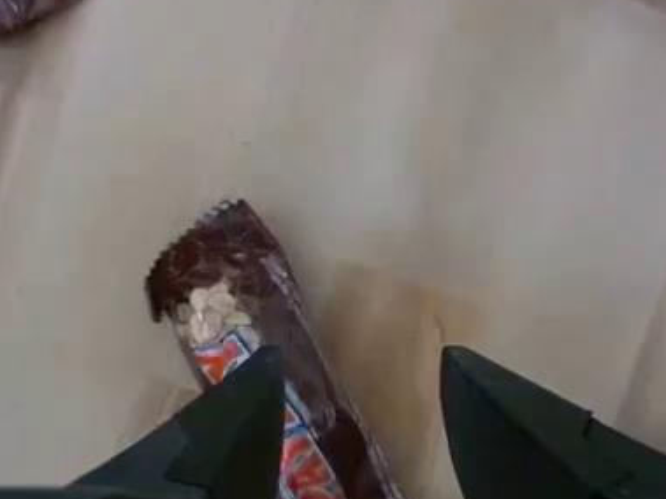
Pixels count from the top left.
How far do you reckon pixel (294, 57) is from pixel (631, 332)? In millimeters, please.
Close to 120 mm.
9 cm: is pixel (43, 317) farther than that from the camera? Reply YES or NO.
YES.
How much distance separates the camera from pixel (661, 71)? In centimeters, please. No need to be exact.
Pixel (661, 71) sits about 16 cm away.
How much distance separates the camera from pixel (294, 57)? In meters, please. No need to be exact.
Approximately 0.16 m.
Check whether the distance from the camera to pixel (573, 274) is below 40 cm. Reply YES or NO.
YES.
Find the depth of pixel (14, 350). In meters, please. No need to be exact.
Approximately 0.15 m.
